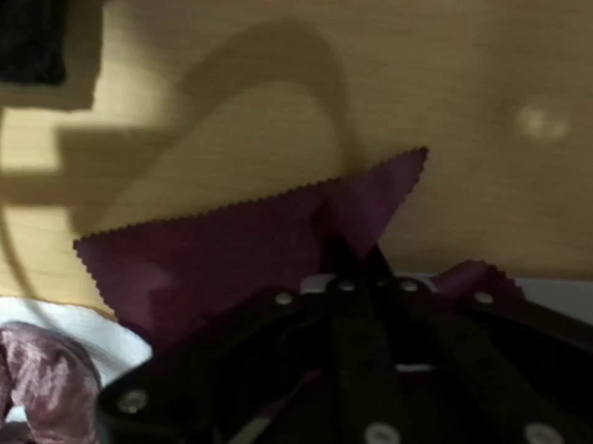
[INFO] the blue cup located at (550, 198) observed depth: Not found
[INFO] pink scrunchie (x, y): (41, 377)
